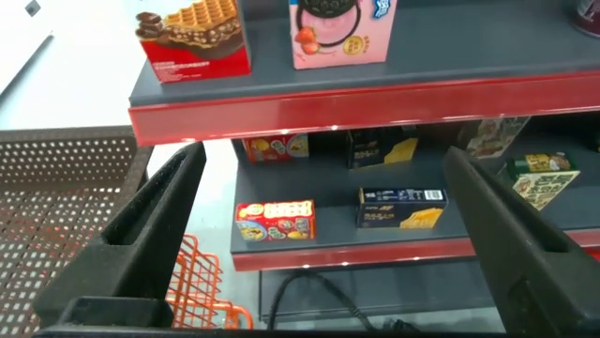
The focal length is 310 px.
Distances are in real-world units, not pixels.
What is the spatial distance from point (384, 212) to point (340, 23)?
42.7cm

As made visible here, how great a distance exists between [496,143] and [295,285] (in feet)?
2.505

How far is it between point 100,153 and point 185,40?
0.654 ft

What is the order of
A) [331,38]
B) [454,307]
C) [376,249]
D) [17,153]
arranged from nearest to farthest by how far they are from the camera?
[331,38]
[17,153]
[376,249]
[454,307]

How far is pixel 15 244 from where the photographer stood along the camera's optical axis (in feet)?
1.209

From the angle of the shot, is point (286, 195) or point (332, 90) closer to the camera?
point (332, 90)

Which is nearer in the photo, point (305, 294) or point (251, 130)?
point (251, 130)

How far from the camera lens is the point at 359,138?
683 mm

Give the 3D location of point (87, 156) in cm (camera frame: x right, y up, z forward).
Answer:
(-26.6, 2.0, 37.9)

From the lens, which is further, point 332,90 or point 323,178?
point 323,178

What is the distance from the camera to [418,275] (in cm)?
96.7

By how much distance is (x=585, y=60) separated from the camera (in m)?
0.288

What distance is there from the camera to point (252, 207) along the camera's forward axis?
62.3 centimetres

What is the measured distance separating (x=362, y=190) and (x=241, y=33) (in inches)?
15.88

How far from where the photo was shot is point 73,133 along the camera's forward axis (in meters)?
0.370

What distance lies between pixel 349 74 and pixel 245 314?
934 mm

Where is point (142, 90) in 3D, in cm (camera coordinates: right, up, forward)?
(-15.6, 8.2, 30.2)

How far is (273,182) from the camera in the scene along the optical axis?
738 mm

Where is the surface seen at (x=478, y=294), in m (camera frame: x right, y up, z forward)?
(0.555, -0.375, 0.920)

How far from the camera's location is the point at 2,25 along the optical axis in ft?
5.737

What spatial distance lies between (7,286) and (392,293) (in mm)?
911

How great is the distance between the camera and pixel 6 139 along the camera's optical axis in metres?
0.377

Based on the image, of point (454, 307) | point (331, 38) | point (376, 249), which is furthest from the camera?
point (454, 307)
